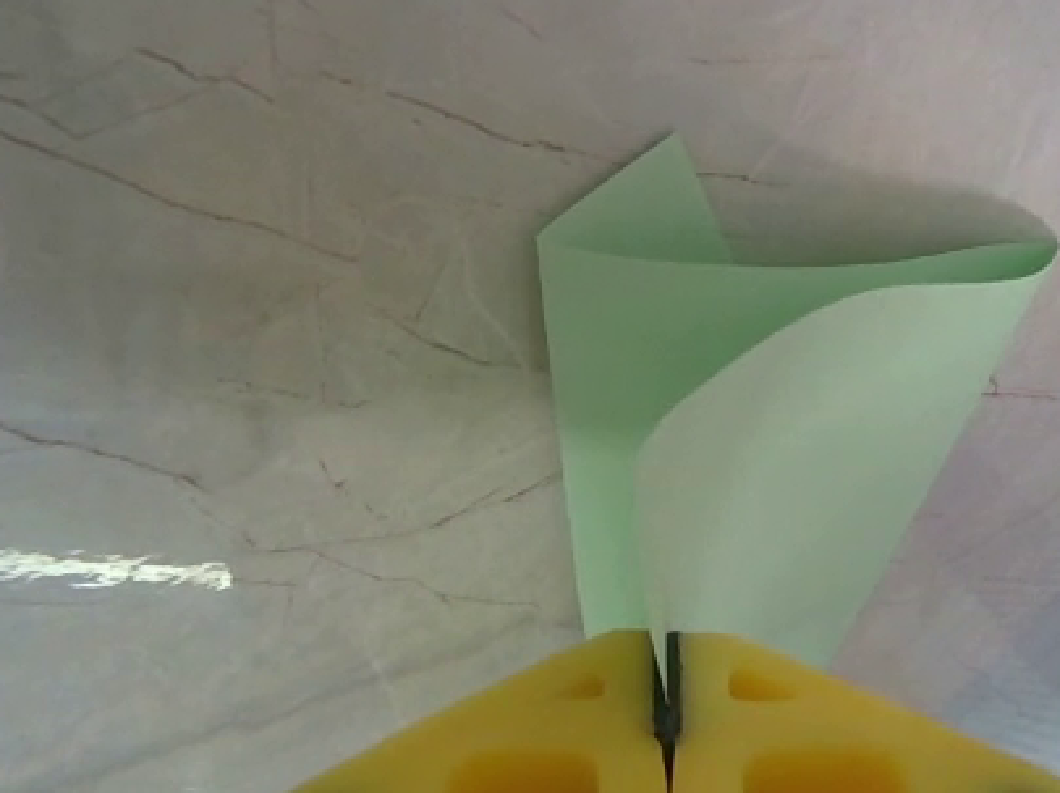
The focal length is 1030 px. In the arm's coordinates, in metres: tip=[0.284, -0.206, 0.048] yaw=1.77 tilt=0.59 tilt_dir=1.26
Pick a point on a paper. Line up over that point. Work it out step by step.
Paper: pixel (760, 417)
Spot straight below the gripper: (520, 454)
Offset right in the image ≈ 0.032 m
Offset up in the image ≈ -0.010 m (measured parallel to the ground, though from here the point appears above the landing spot)
Image right, in the arm's axes = (cos(yaw), sin(yaw)) = (cos(1.77), sin(1.77)) = (-0.198, 0.980)
Image up, in the arm's axes = (-sin(yaw), cos(yaw)) = (-0.980, -0.198)
Move = offset right · image right + offset up · image up = 0.032 · (-0.198, 0.980) + (-0.010) · (-0.980, -0.198) = (0.003, 0.033) m
Target = tip + move = (0.284, -0.206) + (0.003, 0.033) = (0.287, -0.173) m
Length of the move = √(0.003² + 0.033²) = 0.033 m
Lined up to begin with (within 0.02 m)? 0.033 ≥ 0.02, so no
